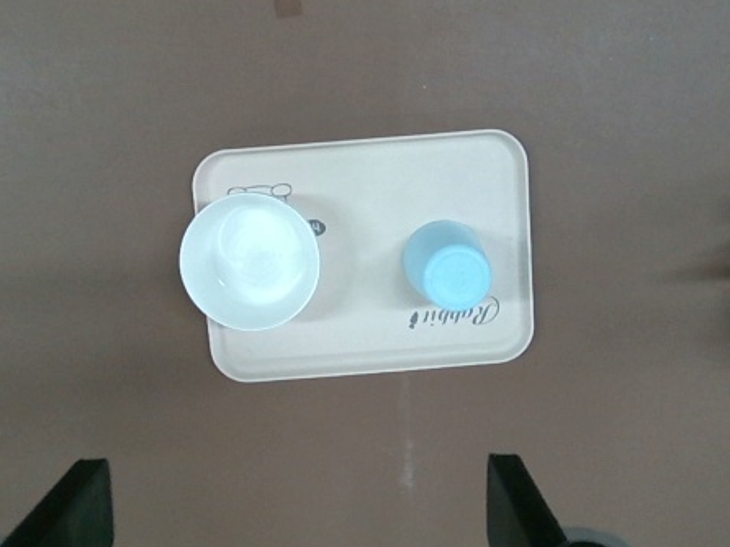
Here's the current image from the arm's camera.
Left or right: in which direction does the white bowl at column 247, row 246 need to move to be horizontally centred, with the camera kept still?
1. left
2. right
2.
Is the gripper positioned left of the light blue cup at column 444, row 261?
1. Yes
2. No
1.
